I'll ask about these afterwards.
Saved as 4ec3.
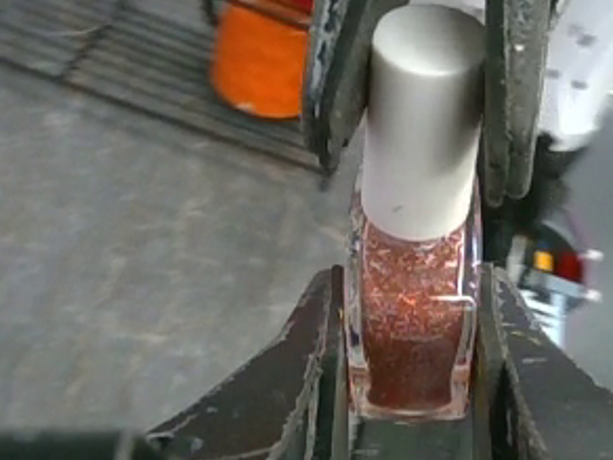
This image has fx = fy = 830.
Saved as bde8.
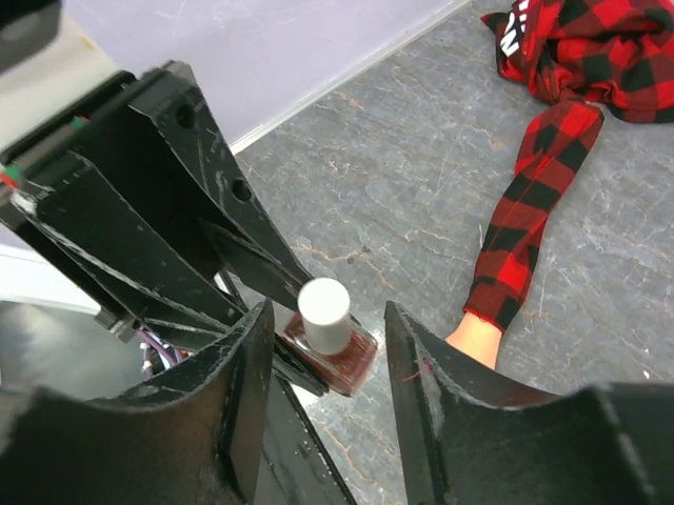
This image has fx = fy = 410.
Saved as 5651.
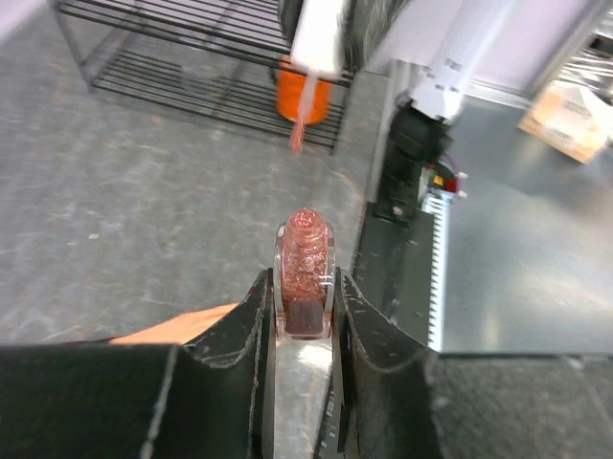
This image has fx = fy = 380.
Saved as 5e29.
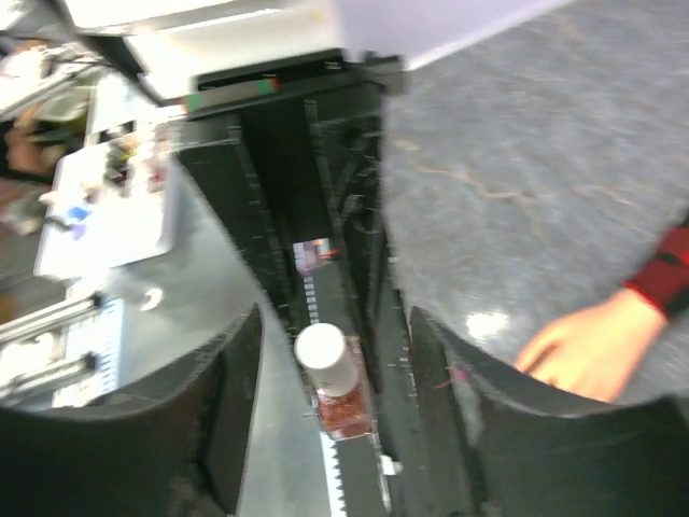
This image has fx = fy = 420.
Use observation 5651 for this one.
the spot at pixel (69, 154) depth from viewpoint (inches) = 22
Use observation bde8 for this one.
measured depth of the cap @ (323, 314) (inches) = 5
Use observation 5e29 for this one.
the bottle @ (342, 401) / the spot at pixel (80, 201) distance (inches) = 31
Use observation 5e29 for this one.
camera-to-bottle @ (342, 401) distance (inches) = 6
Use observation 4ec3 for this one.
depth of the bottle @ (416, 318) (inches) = 5
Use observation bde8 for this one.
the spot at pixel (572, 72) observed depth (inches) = 23
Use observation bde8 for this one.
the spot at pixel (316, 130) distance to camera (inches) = 27
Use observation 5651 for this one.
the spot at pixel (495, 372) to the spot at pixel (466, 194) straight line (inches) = 25
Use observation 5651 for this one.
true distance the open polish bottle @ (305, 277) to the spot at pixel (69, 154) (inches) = 23
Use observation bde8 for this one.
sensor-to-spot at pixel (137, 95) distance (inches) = 5
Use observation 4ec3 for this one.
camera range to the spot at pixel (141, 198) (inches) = 24
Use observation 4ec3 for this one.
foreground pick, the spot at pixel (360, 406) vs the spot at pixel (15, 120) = spot at pixel (360, 406)
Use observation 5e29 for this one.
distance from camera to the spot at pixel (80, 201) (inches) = 30
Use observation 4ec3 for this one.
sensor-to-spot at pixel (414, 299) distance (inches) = 5
